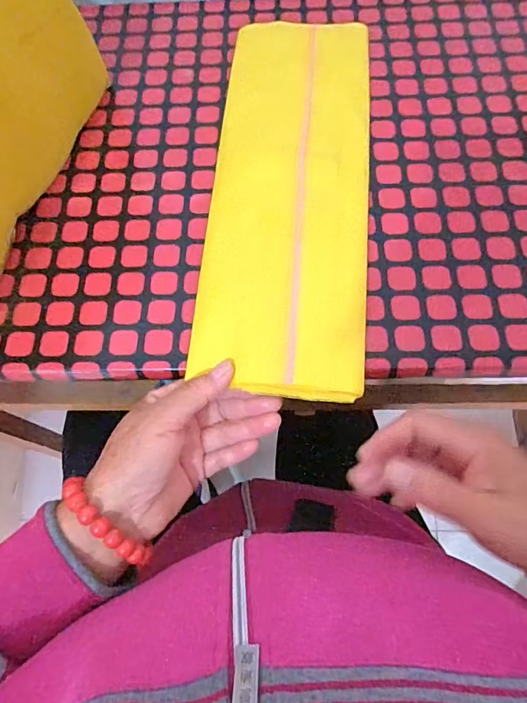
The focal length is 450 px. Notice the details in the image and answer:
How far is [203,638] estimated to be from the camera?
207 mm

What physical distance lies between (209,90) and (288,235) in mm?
196

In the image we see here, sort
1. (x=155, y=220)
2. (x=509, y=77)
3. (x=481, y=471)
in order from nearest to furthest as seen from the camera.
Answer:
(x=481, y=471) → (x=155, y=220) → (x=509, y=77)

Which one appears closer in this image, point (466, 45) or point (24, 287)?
point (24, 287)

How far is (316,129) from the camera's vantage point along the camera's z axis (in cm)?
37.2

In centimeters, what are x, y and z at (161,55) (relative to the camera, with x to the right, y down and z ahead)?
(-10.1, -29.4, 44.5)

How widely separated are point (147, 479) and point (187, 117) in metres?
0.326

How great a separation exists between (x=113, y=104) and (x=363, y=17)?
0.868ft

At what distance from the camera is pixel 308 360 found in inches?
11.95

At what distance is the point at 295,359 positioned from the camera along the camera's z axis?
301mm

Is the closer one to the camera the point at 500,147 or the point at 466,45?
the point at 500,147

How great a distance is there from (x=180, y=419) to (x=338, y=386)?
10.5 cm

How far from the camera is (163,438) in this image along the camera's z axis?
26.7 cm

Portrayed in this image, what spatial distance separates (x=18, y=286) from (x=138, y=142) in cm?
16.6

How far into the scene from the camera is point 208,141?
0.399m

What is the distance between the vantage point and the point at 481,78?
411 millimetres

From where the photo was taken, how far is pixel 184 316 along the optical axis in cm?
33.6

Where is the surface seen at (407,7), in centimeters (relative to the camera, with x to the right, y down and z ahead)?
(14.6, -34.8, 45.3)

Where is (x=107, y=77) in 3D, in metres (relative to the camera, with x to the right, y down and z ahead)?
(-0.147, -0.257, 0.420)

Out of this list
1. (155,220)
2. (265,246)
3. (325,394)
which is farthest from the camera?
(155,220)

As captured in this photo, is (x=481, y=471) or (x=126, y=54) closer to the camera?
(x=481, y=471)

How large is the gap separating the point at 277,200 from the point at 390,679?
29.9 cm

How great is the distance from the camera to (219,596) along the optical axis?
0.226 m
